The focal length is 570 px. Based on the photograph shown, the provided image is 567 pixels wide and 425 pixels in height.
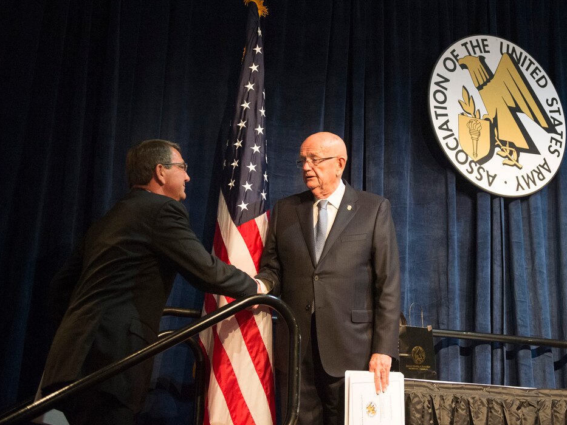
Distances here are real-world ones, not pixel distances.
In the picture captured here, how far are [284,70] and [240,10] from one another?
1.50 feet

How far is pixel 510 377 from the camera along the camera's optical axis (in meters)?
3.38

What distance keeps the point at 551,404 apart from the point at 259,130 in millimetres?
1907

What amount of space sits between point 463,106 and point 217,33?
1.59 m

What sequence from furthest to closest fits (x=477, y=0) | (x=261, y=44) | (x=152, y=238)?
(x=477, y=0)
(x=261, y=44)
(x=152, y=238)

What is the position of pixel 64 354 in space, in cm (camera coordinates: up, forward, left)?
(-46, 185, 71)

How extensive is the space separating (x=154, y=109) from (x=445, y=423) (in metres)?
2.20

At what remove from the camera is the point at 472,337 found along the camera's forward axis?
122 inches

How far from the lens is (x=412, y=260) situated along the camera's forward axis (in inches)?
135

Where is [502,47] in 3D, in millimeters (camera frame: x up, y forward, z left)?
(1093, 3716, -1444)

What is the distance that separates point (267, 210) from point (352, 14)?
5.15ft

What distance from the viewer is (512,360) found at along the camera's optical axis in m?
3.40

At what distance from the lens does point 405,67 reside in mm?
3640

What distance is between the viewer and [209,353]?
261cm

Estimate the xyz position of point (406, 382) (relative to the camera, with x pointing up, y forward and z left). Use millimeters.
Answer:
(-771, 2564, -558)

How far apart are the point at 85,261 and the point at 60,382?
435 millimetres

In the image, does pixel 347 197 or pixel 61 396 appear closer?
pixel 61 396

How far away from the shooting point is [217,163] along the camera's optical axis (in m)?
3.23

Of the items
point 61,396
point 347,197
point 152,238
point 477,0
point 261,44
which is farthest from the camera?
point 477,0

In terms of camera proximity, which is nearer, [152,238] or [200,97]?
[152,238]

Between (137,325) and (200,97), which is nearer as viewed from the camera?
(137,325)

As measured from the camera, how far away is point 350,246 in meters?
2.45

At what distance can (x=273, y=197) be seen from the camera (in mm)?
3250
